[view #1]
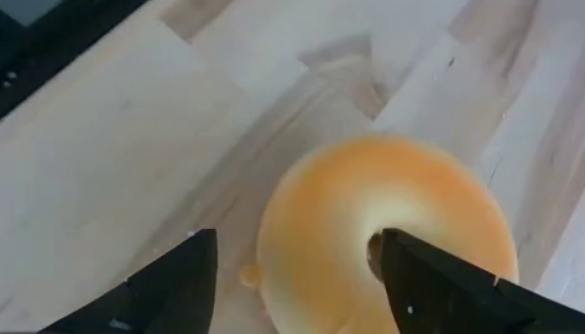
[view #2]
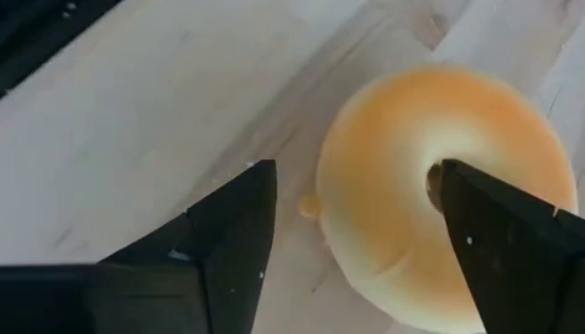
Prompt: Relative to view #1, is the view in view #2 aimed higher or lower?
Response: Lower.

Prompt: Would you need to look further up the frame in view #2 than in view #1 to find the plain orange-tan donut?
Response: Yes.

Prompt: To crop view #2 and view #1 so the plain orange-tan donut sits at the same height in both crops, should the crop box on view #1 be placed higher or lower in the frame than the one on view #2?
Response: Lower.

